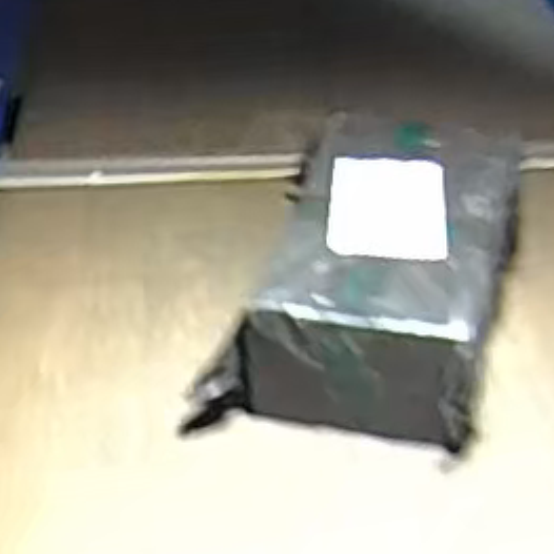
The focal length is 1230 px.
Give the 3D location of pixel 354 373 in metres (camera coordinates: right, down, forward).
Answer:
(0.051, 0.063, 0.800)

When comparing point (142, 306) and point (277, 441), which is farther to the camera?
point (142, 306)

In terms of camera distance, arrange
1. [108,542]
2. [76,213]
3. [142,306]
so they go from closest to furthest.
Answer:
[108,542] < [142,306] < [76,213]

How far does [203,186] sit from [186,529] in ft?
1.306

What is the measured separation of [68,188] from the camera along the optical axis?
1.124 metres

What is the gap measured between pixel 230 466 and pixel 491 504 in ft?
0.571

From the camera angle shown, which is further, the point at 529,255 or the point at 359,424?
the point at 529,255

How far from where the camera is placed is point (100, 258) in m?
1.034

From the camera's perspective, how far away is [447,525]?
0.799 meters

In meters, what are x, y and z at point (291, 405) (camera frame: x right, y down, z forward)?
(0.010, 0.086, 0.831)

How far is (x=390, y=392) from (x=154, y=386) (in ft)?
0.602

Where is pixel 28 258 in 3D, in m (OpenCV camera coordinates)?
(-0.204, -0.015, 1.037)

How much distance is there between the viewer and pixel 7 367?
0.914 m

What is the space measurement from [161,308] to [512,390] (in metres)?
0.280

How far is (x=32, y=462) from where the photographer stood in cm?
82.4

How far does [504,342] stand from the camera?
3.069 ft

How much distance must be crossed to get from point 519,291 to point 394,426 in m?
0.246

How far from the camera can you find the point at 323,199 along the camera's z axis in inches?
35.99

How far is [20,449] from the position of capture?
83.2cm

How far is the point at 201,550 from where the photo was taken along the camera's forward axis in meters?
0.791

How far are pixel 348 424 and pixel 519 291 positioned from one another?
0.251 m

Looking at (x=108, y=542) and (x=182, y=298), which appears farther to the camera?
(x=182, y=298)

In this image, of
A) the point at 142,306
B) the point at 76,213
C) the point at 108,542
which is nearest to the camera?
the point at 108,542
